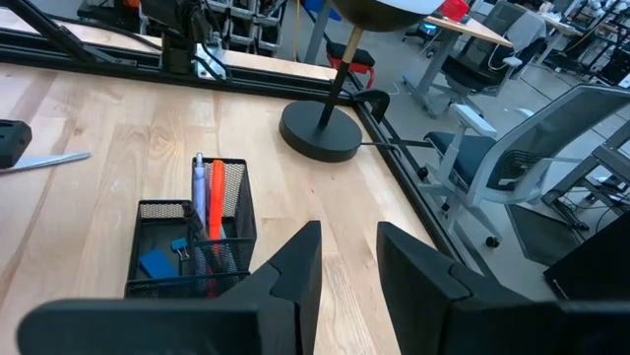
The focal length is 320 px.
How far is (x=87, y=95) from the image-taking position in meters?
0.476

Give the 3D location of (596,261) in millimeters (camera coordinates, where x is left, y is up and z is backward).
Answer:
(-1357, -402, -1523)

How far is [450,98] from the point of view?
121.77 inches

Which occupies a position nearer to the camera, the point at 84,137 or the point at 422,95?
the point at 84,137

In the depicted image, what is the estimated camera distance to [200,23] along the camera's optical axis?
0.508 metres

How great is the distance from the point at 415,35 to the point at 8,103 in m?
4.891

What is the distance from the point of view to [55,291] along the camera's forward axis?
28.2 cm

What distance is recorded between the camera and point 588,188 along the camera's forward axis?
7.294 ft

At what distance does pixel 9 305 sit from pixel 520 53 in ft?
11.084

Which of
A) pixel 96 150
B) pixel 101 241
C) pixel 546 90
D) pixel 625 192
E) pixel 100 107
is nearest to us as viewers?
pixel 101 241

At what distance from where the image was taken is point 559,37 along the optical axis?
16.429 feet

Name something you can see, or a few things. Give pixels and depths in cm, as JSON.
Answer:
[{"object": "silver blade", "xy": [52, 159], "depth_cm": 37.5}]

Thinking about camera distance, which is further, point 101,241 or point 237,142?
point 237,142

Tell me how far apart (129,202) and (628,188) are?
3.111m

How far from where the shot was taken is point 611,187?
226.3 cm

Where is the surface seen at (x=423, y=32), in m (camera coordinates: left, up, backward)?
(-1.468, 1.990, -4.298)

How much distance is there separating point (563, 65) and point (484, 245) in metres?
5.146

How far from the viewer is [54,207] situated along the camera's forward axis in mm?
337
